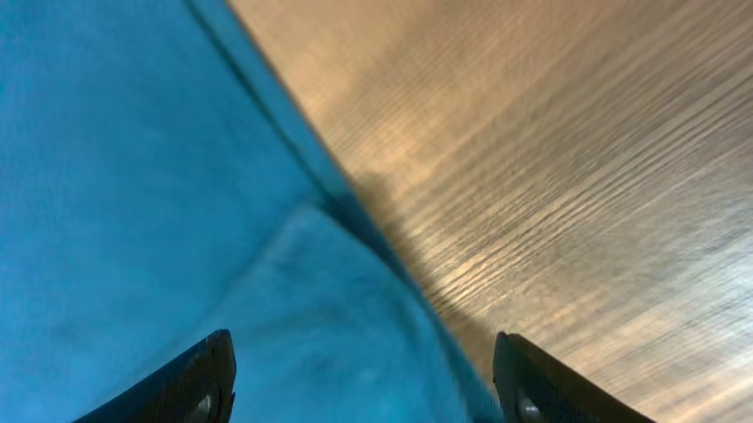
Moving straight along its axis, the tool tip reaches the level of the blue fabric near (186,228) after 9.5 cm.
The lateral correction needed for the blue fabric near (186,228) is to the left.
